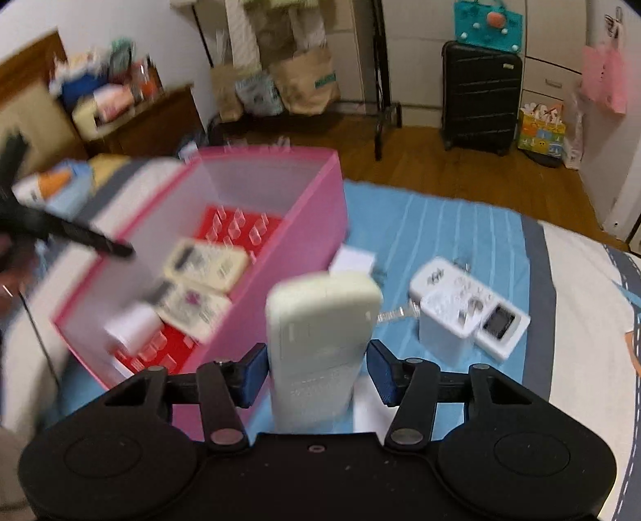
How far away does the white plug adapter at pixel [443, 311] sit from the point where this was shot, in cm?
22.1 cm
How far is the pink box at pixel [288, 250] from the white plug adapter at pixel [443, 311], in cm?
13.1 cm
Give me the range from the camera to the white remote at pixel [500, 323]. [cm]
23.7 cm
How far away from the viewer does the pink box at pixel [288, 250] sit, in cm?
24.1 cm
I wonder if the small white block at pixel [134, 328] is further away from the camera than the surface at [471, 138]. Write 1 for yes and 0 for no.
0
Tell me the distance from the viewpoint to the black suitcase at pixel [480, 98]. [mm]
1074 mm
